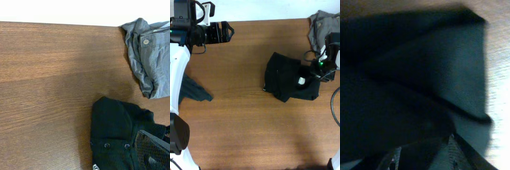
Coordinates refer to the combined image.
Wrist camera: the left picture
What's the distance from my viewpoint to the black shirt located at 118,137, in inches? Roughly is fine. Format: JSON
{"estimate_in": 15}
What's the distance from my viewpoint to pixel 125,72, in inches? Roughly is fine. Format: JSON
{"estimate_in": 20}
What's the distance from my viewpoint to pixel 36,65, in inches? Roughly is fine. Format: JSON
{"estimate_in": 14}
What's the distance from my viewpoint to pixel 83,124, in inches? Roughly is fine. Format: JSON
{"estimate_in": 15}
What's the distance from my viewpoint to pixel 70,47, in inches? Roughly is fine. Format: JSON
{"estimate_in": 17}
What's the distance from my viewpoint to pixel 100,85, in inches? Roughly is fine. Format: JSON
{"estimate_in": 18}
